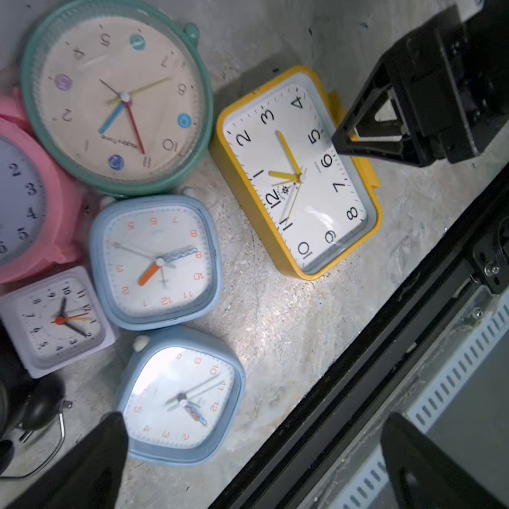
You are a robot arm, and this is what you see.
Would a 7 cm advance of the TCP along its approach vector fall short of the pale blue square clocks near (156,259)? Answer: yes
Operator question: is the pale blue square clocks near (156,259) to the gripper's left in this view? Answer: yes
